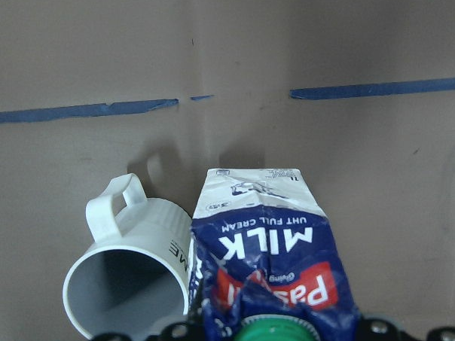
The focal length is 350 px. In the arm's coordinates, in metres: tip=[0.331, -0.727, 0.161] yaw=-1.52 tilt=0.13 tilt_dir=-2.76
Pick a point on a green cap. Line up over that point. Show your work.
Green cap: at (273, 339)
Spot straight below the gripper: (249, 197)
Error right in the image ≈ -0.003 m
Error up in the image ≈ 0.011 m (measured in the arm's xy plane; from this camera angle, the point appears below the landing spot)
Image right, in the arm's axes = (cos(yaw), sin(yaw)) = (cos(-1.52), sin(-1.52)) = (0.051, -0.999)
Image up, in the arm's axes = (-sin(yaw), cos(yaw)) = (0.999, 0.051)
Move = error right × image right + error up × image up = -0.003 × (0.051, -0.999) + 0.011 × (0.999, 0.051) = (0.011, 0.004) m
Goal = tip + move = (0.331, -0.727) + (0.011, 0.004) = (0.342, -0.723) m
Length of the move = √(0.011² + 0.004²) = 0.012 m
Already lined up (within 0.02 m)? 0.012 < 0.02, so yes
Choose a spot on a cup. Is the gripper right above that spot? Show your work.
Cup: at (131, 279)
Spot straight below the gripper: (249, 197)
Error right in the image ≈ -0.104 m
Error up in the image ≈ -0.064 m
Image right, in the arm's axes = (cos(yaw), sin(yaw)) = (cos(-1.52), sin(-1.52)) = (0.051, -0.999)
Image up, in the arm's axes = (-sin(yaw), cos(yaw)) = (0.999, 0.051)
Move = error right × image right + error up × image up = -0.104 × (0.051, -0.999) + (-0.064) × (0.999, 0.051) = (-0.069, 0.101) m
Goal = tip + move = (0.331, -0.727) + (-0.069, 0.101) = (0.262, -0.626) m
Length of the move = √((-0.069)² + 0.101²) = 0.122 m
Lined up (within 0.02 m)? 0.122 ≥ 0.02, so no
